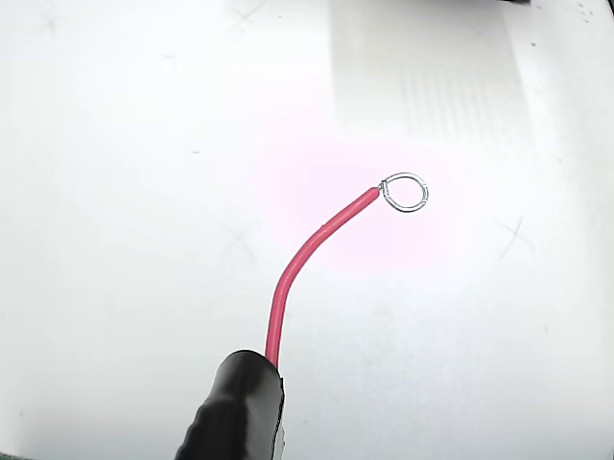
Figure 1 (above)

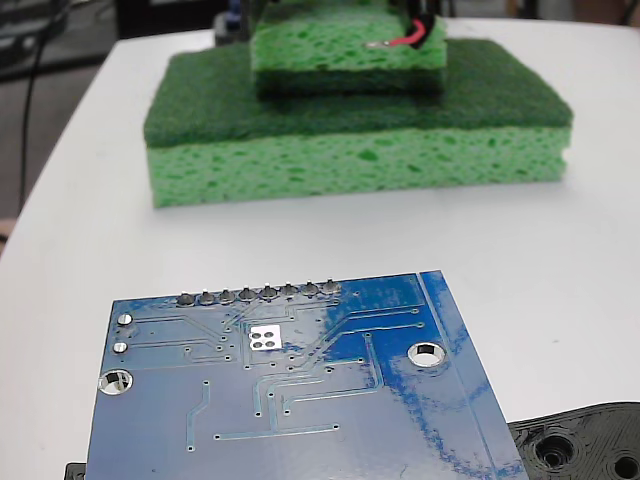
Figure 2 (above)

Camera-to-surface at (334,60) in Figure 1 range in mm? 294 millimeters from the camera.
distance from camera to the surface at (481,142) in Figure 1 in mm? Roughly 277 millimeters.
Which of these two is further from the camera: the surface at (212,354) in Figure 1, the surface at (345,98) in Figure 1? That would be the surface at (345,98) in Figure 1.
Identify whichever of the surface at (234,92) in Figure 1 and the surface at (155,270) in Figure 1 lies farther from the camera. The surface at (234,92) in Figure 1, it's more distant.
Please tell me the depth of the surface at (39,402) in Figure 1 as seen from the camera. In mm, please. The depth is 220 millimeters.
